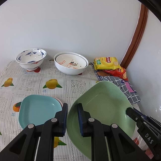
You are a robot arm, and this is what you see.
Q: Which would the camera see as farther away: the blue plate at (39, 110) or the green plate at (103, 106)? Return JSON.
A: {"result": "blue plate"}
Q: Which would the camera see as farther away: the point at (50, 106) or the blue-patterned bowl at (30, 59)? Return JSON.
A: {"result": "blue-patterned bowl at (30, 59)"}
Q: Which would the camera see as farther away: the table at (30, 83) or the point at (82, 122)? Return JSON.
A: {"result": "table at (30, 83)"}
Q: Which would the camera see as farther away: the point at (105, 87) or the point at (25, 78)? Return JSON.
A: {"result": "point at (25, 78)"}
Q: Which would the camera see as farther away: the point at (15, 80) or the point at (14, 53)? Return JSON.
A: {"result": "point at (14, 53)"}
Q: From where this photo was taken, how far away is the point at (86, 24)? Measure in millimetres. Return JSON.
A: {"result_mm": 389}
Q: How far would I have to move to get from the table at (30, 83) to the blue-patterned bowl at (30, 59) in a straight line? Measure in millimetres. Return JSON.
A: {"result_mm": 186}
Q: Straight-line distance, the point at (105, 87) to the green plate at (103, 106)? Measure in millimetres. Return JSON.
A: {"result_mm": 40}
